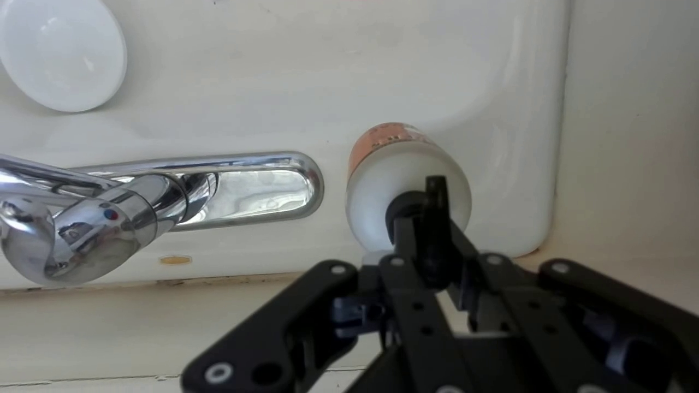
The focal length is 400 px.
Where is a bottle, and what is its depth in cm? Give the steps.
Position in the image: (398, 174)
Endpoints: (345, 203), (458, 165)
Size in pixels = √((458 − 345)² + (203 − 165)²) = 119 px
Real size ≈ 5.9 cm
Depth = focal length × real size ÷ size in pixels = 400 × 5.9 ÷ 119 = 19.8 cm
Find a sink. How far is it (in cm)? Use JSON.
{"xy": [262, 82], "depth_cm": 48.6}
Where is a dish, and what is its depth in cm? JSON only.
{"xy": [63, 54], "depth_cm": 44.9}
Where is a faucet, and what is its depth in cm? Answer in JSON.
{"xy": [131, 215], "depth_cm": 25.1}
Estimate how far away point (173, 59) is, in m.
0.48
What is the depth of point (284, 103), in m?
0.49
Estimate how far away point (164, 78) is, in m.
0.48
